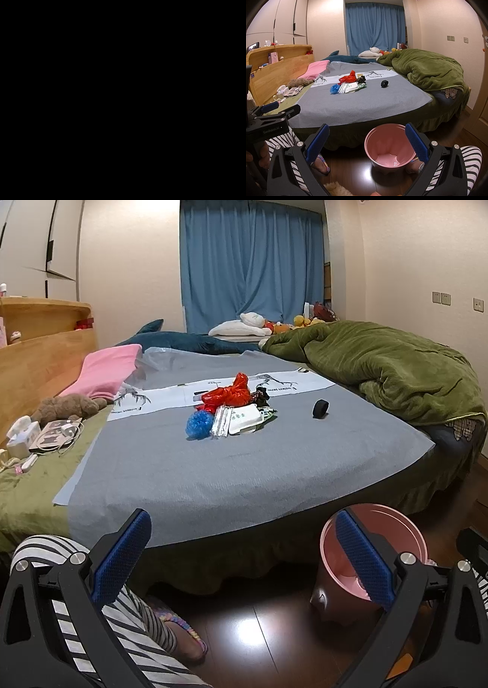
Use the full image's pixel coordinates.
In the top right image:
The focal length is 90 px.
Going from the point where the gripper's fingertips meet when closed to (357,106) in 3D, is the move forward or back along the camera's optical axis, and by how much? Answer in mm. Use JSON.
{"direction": "forward", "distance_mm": 337}

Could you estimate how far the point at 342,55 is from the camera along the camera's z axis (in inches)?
59.04

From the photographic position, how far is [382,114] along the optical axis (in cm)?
44.7

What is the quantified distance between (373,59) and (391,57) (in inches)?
20.84

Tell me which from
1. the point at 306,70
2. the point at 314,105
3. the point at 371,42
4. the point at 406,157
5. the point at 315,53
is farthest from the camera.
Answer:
the point at 371,42

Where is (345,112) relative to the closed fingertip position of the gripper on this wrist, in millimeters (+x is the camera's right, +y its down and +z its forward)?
(-108, 31, 322)

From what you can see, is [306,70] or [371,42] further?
[371,42]

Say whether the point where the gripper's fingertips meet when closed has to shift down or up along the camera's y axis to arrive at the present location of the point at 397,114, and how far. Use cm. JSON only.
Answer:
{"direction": "down", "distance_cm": 4.1}

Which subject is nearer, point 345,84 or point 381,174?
point 381,174

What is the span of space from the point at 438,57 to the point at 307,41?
2.100 meters

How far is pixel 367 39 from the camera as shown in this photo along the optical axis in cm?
205.8

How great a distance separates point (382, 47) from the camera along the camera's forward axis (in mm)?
2076

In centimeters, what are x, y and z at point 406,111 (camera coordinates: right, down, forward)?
(19.9, 6.6, 44.1)

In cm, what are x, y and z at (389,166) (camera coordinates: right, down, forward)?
(8.2, 25.7, 27.3)

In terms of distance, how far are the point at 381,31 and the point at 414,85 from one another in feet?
7.048

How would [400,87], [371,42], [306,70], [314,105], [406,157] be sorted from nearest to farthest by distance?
[406,157]
[314,105]
[400,87]
[306,70]
[371,42]

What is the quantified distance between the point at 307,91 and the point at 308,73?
51.6 centimetres

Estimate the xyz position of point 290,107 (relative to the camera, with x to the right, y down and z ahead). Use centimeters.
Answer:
(-13.4, 1.6, 12.1)

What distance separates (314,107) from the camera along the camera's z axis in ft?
1.579

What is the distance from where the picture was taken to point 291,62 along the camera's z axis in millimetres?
822

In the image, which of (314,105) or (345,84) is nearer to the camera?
(314,105)

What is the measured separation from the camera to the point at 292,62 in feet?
2.732

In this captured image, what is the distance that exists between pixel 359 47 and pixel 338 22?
3.109 ft

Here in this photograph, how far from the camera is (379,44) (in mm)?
2085

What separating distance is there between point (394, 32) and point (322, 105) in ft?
8.353

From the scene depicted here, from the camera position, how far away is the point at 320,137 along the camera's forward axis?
88 mm

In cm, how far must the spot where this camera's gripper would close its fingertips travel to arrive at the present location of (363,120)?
32.0
